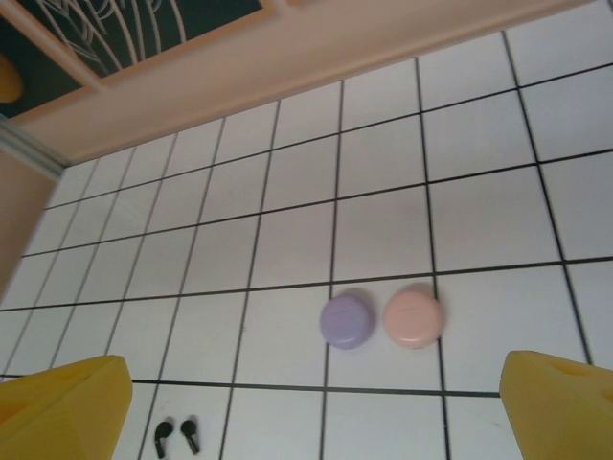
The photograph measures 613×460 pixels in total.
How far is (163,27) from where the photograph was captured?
51.8cm

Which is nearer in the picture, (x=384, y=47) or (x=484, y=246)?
(x=484, y=246)

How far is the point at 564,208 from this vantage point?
0.32 m

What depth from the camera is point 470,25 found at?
46.4 centimetres

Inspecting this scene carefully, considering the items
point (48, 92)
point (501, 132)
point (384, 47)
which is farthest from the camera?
point (48, 92)

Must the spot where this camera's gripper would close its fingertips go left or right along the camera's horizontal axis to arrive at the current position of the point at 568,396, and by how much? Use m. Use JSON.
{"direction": "right", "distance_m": 0.047}

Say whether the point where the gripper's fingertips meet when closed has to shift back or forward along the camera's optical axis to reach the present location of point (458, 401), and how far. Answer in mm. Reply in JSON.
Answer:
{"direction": "forward", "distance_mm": 193}

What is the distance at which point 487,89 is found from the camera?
410 mm

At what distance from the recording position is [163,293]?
1.562ft

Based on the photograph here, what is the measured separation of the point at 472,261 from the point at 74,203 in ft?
2.21

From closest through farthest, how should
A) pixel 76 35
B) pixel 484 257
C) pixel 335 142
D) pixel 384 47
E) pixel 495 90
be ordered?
pixel 484 257 < pixel 495 90 < pixel 335 142 < pixel 384 47 < pixel 76 35

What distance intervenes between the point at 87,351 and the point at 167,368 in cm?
14.6

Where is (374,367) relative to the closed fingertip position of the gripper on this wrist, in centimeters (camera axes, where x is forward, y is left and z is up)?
(23.1, -5.6, -8.0)

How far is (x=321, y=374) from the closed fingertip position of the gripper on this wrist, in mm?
265

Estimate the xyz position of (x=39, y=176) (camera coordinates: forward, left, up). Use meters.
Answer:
(0.784, 0.558, 0.120)

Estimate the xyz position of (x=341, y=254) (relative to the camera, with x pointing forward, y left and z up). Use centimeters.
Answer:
(39.2, -3.6, -2.1)

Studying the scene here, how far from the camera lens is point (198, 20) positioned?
1.654 ft

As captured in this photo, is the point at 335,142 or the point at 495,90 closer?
the point at 495,90

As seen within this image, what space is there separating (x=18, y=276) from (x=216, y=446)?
526mm

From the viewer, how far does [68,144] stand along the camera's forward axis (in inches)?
30.13

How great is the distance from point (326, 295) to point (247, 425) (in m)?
0.14

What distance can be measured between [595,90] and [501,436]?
32.3cm

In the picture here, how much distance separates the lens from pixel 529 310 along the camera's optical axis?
0.964 feet

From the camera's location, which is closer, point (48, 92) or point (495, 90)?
point (495, 90)

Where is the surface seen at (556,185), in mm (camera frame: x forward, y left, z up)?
(330, -220, 43)

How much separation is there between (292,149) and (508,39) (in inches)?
11.10

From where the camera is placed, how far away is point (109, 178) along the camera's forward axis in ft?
2.20
